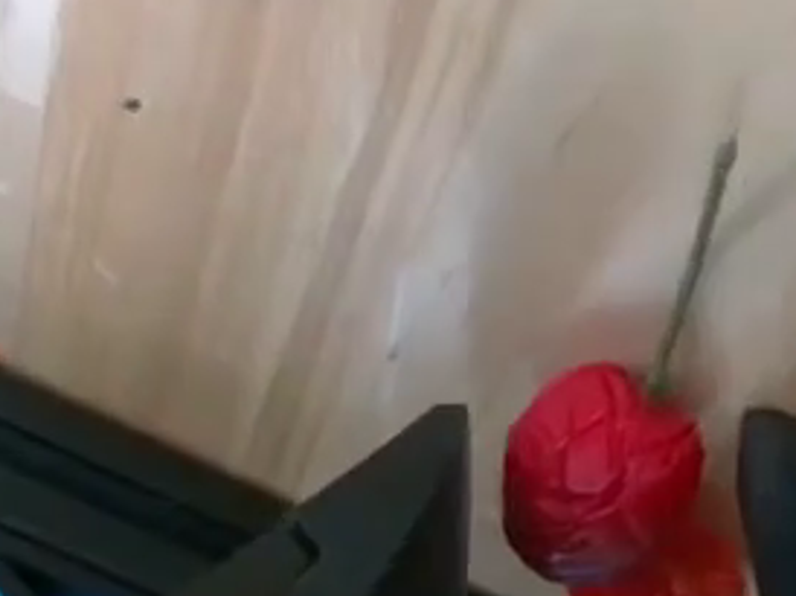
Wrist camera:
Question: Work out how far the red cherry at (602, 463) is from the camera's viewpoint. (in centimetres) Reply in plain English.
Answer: The depth is 9.7 cm.

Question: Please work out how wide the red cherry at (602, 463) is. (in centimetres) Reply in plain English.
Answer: Maybe 2.3 cm.

